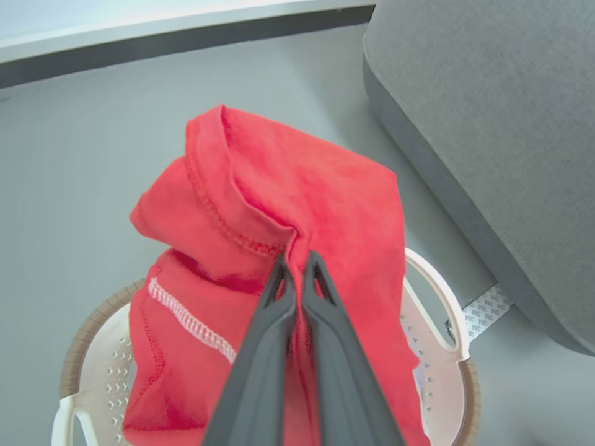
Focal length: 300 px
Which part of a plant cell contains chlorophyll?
Chlorophyll is contained in the chloroplasts.
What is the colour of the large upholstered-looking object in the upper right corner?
The object in the upper right corner is grey.
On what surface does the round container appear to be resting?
A plain grey floor.
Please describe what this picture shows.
A gripper with dark jaws is holding a piece of red fabric above a round white basket, with a grey padded object nearby.
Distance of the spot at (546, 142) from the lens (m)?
Measured from the camera, the spot at (546, 142) is 0.294 m away.
